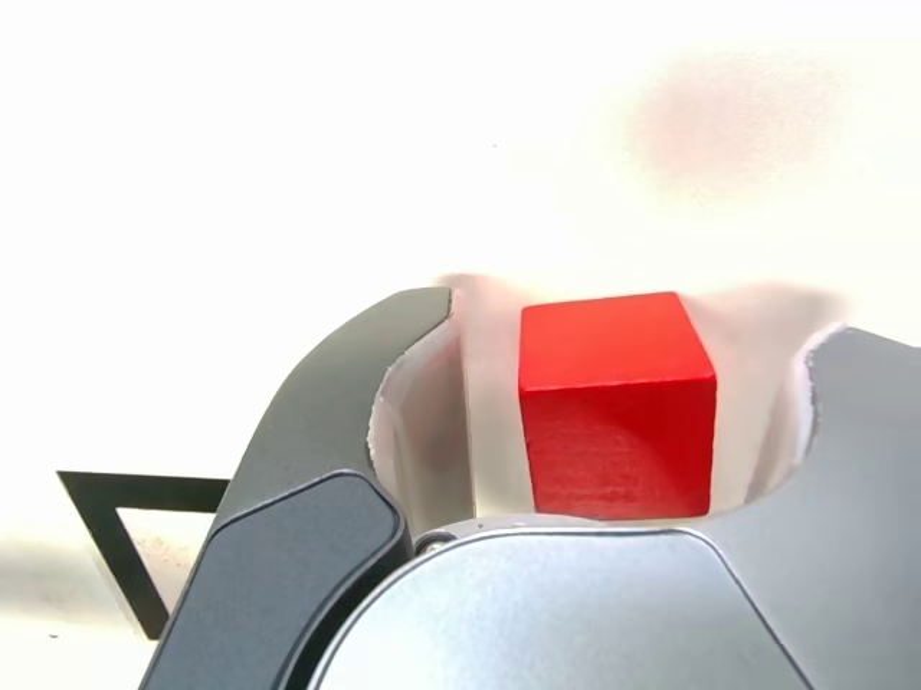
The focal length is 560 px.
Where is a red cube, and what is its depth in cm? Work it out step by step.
Pixel: (615, 373)
Edges: (521, 406), (715, 406)
Size in pixels = 715 − 521 = 194 px
Physical size ≈ 3.9 cm
Depth = focal length × physical size ÷ size in pixels = 560 × 3.9 ÷ 194 = 11.3 cm
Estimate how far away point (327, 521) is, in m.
0.07
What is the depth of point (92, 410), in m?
0.19
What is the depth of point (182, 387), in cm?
18.2
